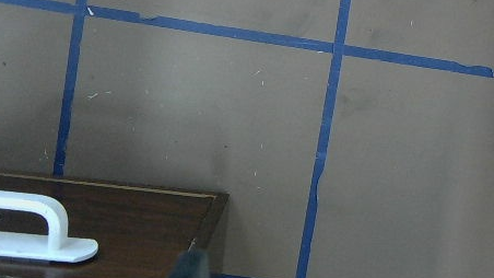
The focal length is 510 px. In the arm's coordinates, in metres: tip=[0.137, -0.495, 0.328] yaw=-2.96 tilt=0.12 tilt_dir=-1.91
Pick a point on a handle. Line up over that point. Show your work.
Handle: pixel (58, 247)
Where the gripper would land: (317, 133)
Offset right in the image ≈ -0.189 m
Offset up in the image ≈ -0.061 m
Image right, in the arm's axes = (cos(yaw), sin(yaw)) = (cos(-2.96), sin(-2.96)) = (-0.984, -0.181)
Image up, in the arm's axes = (-sin(yaw), cos(yaw)) = (0.181, -0.984)
Move = offset right × image right + offset up × image up = -0.189 × (-0.984, -0.181) + (-0.061) × (0.181, -0.984) = (0.175, 0.094) m
New position = tip + move = (0.137, -0.495) + (0.175, 0.094) = (0.312, -0.401) m
Distance to move = √(0.175² + 0.094²) = 0.199 m
Already lined up (within 0.02 m)? 0.199 ≥ 0.02, so no
